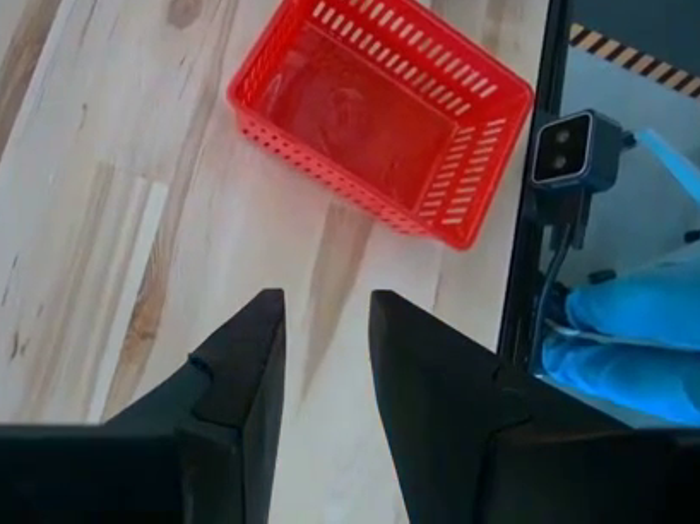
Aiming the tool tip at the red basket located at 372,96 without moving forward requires 4 cm right and 1 cm up.
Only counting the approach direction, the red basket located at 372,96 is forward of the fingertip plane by 27 cm.
